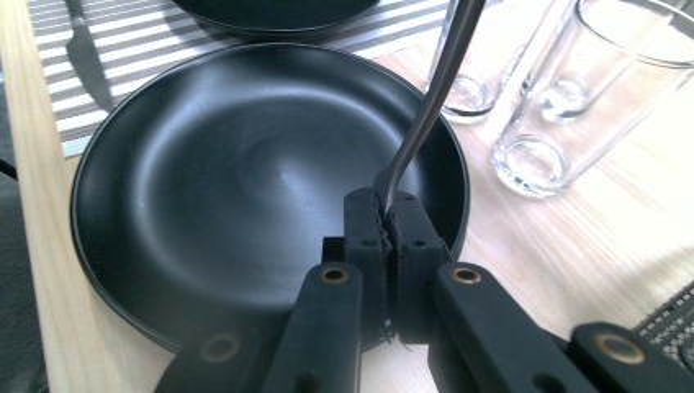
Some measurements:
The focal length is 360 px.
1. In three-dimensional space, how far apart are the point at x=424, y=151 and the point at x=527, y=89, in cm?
7.2 cm
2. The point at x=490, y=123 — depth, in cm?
28.1 cm
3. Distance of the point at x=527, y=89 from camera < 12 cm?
no
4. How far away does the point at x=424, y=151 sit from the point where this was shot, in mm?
225 mm
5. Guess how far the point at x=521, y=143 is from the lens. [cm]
22.2 cm
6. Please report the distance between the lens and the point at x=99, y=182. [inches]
7.4 in
